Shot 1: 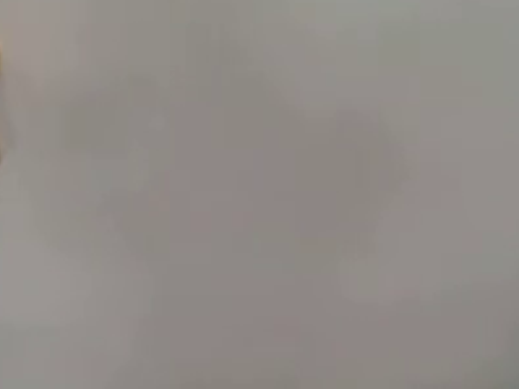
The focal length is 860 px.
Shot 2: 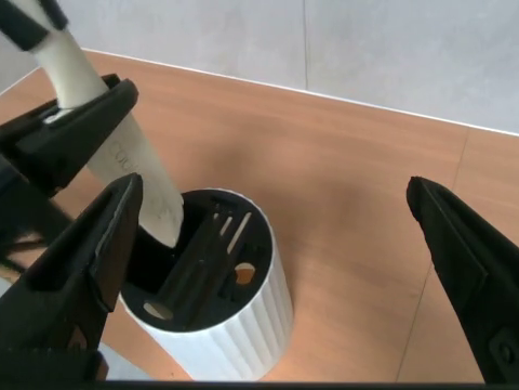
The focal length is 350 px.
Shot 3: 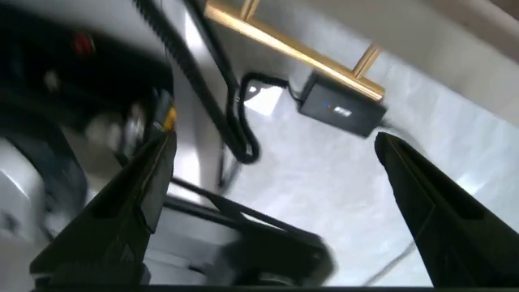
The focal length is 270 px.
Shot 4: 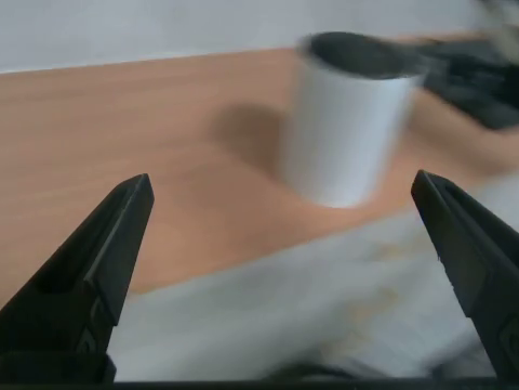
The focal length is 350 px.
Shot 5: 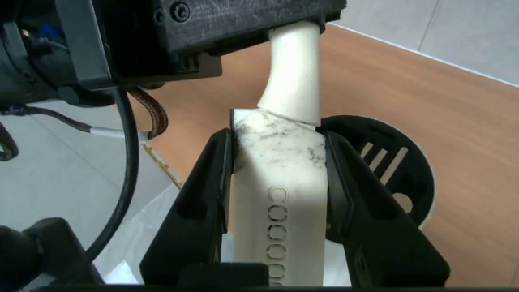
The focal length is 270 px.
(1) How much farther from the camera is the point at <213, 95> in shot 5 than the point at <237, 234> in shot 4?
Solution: 20.4 centimetres
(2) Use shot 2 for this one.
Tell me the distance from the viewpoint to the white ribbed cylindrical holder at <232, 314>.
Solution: Approximately 27.9 centimetres
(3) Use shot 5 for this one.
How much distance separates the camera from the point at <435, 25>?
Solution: Approximately 58.4 centimetres
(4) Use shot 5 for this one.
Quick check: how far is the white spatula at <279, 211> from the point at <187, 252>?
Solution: Approximately 5.7 centimetres
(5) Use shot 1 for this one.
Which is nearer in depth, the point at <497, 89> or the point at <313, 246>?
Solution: The point at <497, 89>
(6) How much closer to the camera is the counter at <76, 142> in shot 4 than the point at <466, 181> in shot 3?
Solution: 21.7 centimetres
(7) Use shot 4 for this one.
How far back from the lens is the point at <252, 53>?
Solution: Approximately 89.2 centimetres
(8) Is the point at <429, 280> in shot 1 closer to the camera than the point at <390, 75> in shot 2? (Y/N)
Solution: Y
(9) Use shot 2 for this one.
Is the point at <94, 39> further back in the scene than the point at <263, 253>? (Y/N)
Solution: Y
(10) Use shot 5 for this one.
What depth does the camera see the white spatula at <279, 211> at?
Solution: Approximately 11.9 centimetres
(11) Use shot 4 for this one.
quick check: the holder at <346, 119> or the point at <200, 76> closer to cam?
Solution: The holder at <346, 119>
